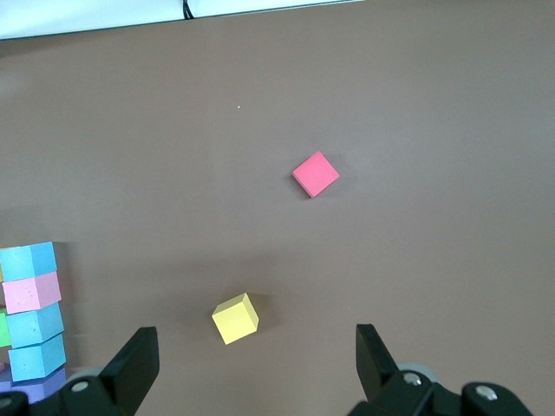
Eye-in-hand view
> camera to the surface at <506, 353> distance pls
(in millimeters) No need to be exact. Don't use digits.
six hundred forty-six millimetres
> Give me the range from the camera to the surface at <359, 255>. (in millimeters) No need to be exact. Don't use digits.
six hundred fifty-one millimetres
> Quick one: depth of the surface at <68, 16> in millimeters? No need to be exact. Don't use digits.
six hundred twenty-nine millimetres
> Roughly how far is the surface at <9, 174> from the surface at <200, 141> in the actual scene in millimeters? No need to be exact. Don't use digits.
three hundred ninety-four millimetres
